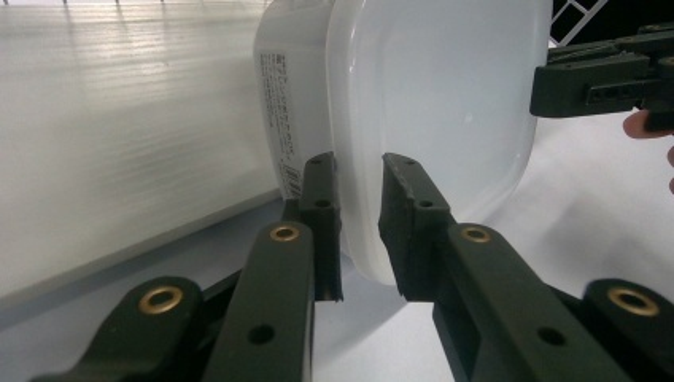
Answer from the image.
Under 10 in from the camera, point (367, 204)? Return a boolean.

true

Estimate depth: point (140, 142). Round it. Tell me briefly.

Measured from the camera, point (140, 142) is 6 in away.

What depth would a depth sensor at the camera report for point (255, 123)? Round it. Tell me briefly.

In this image, the depth of point (255, 123) is roughly 7 in.

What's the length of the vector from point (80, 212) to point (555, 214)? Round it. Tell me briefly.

The estimated distance from point (555, 214) to point (80, 212) is 11 in.

